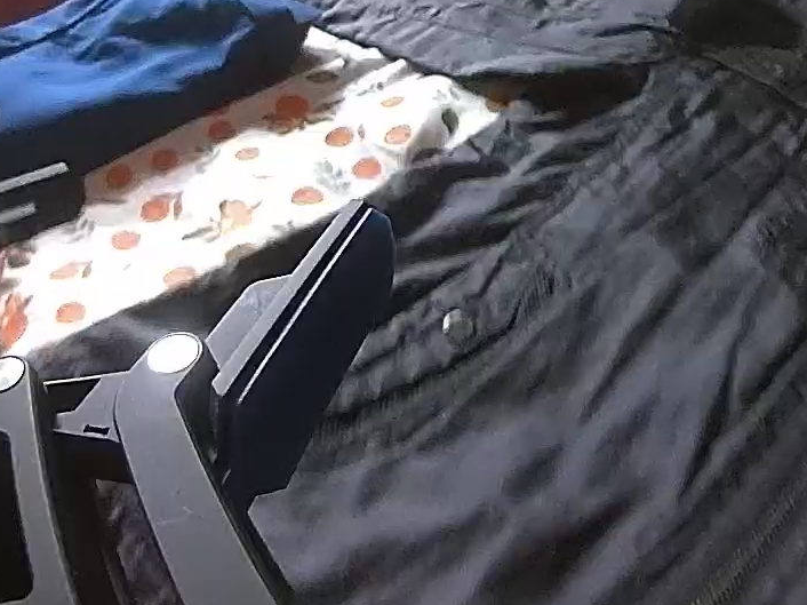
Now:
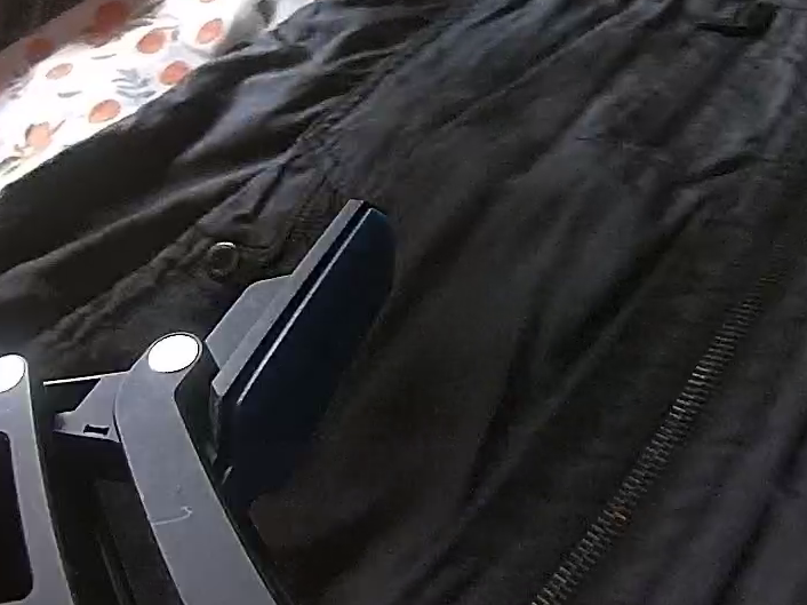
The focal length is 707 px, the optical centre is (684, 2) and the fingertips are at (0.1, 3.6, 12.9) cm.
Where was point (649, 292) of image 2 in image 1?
out of view
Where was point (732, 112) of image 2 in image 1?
out of view
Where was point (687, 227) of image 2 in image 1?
out of view
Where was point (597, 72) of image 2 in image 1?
[751, 192]
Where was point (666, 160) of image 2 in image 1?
out of view
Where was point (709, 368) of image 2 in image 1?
out of view
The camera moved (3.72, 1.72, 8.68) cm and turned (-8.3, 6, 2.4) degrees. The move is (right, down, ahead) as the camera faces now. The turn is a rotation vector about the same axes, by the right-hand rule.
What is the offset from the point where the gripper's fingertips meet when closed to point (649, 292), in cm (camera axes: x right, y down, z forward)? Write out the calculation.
Same point in image 1: out of view, so can't triangulate
Depth ≈ 19.6 cm
Right of the camera ≈ -1.0 cm
Down from the camera ≈ 8.5 cm
From the fingertips = (right, down, depth) − fingertips = (-1.0, 8.5, 19.6) − (0.1, 3.6, 12.9) = (-1.1, 4.9, 6.7) cm
Between the fingers? no
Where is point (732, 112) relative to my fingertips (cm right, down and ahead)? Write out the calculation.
Same point in image 1: out of view, so can't triangulate
Depth ≈ 27.7 cm
Right of the camera = (x − centre x) × depth / focal length = (732 − 684) × 27.7 / 707 = 1.9 cm
Down from the camera = (y − centre y) × depth / focal length = (112 − 2) × 27.7 / 707 = 4.3 cm
From the fingertips = (right, down, depth) − fingertips = (1.9, 4.3, 27.7) − (0.1, 3.6, 12.9) = (1.8, 0.7, 14.8) cm
Between the fingers? no
